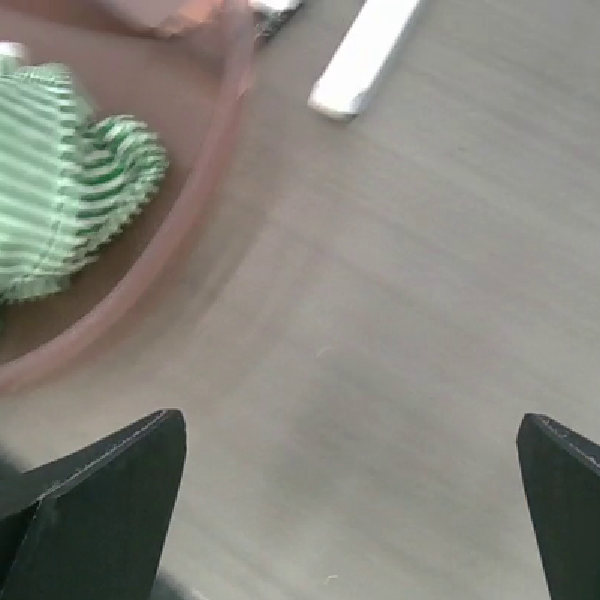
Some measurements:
What's the distance from my viewpoint to the striped cloth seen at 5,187? Reply in plain English.

Close to 28.9 centimetres.

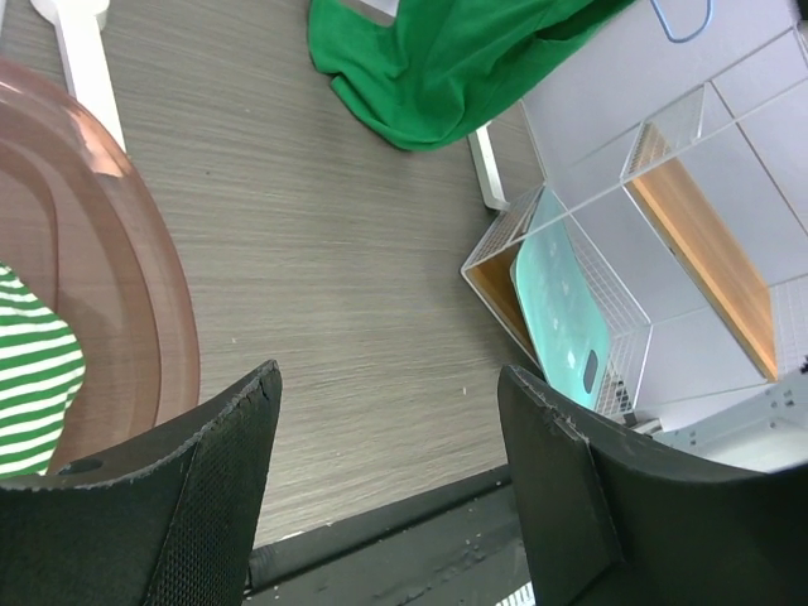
What's the distance from my viewpoint to the striped cloth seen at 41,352? Reply in plain English.

Close to 25.7 centimetres.

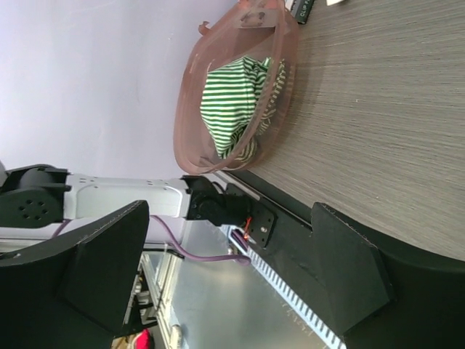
What's the distance from my viewpoint to the striped cloth seen at 235,85? Reply in plain English.

Close to 48.0 centimetres.

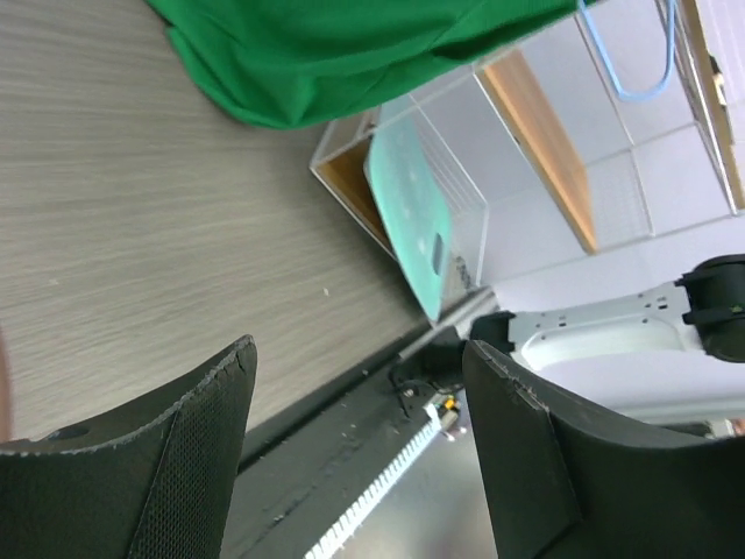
What's the distance from my viewpoint to the green fabric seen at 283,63? Reply in plain English.

Close to 43.6 centimetres.

